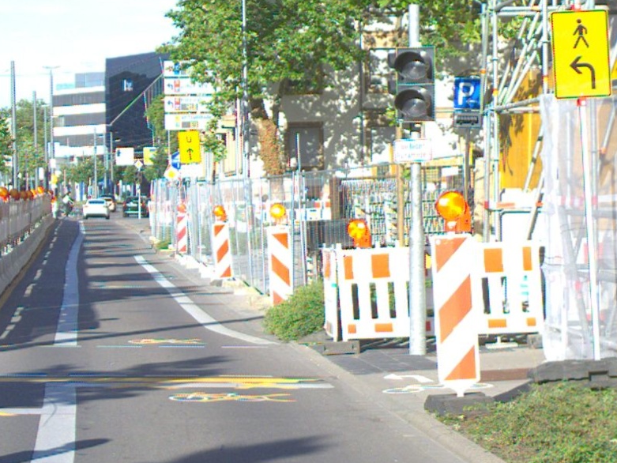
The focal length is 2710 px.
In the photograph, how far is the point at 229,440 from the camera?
1758 cm

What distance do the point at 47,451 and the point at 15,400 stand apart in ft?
14.2

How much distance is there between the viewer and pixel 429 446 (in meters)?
17.3

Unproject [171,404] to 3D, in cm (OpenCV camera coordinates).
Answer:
(-104, 130, 2047)

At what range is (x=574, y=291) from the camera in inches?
950

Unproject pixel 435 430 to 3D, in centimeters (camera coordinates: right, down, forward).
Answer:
(88, 137, 1879)

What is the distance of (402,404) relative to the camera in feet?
67.8

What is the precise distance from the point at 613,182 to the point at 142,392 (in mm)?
4142

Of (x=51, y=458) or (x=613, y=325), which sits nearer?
(x=51, y=458)

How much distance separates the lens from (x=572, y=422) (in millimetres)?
16111

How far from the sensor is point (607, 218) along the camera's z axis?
72.1 ft

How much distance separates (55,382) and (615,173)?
200 inches

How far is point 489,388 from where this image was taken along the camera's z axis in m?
21.9

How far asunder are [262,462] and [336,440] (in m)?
1.61

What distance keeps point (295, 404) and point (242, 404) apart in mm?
407

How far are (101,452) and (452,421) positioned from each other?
3.00 metres

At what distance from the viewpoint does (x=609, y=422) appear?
1597cm

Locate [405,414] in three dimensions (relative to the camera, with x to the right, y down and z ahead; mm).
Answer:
(706, 1323, 19744)

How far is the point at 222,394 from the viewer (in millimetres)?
21397
